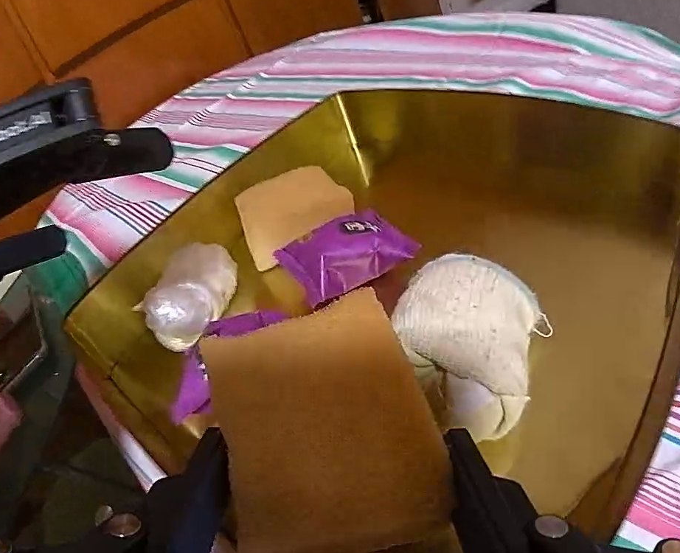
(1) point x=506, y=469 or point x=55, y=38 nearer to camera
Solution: Of point x=55, y=38 and point x=506, y=469, the one nearer the lens is point x=506, y=469.
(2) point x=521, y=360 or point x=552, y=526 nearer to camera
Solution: Of point x=552, y=526 and point x=521, y=360, the one nearer the lens is point x=552, y=526.
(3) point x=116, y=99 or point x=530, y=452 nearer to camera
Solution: Of point x=530, y=452 and point x=116, y=99, the one nearer the lens is point x=530, y=452.
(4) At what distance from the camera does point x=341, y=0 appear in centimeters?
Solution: From where the picture was taken, point x=341, y=0 is about 101.3 centimetres away.
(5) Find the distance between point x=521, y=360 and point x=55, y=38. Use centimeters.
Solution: The real-world distance between point x=521, y=360 and point x=55, y=38 is approximately 84.2 centimetres.
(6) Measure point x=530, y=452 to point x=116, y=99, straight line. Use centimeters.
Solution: Between point x=530, y=452 and point x=116, y=99, the distance is 84.8 centimetres.
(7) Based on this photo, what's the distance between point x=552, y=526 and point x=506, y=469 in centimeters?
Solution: The Euclidean distance from point x=552, y=526 to point x=506, y=469 measures 9.4 centimetres.
